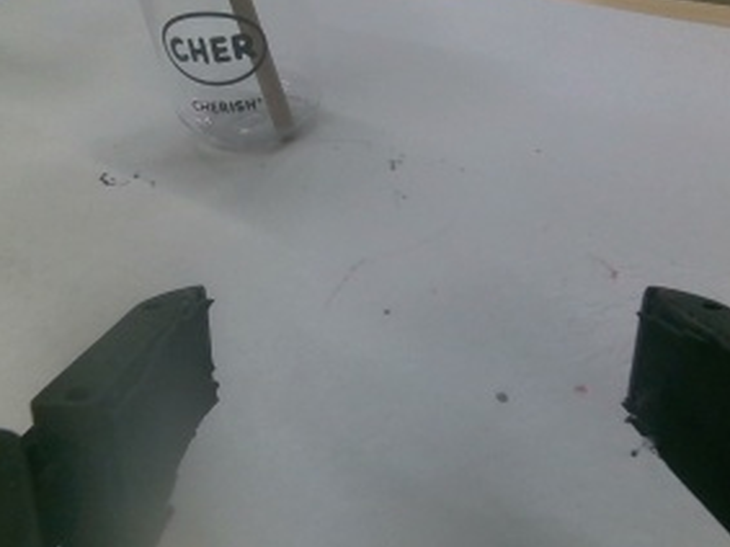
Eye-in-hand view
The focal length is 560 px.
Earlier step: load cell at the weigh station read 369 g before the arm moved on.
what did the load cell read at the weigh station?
369 g
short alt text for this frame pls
Open dark gripper over a marked white surface
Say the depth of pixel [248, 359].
17.2cm
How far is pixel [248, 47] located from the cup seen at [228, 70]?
1.3cm
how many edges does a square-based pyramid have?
A square-based pyramid has eight edges.
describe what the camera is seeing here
Two dark gripper fingers are spread over a whitish surface with small marks and specks, and a clear cup with printed lettering and a tan stick stands near the top left.
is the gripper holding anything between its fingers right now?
No, there's nothing between the two fingers.
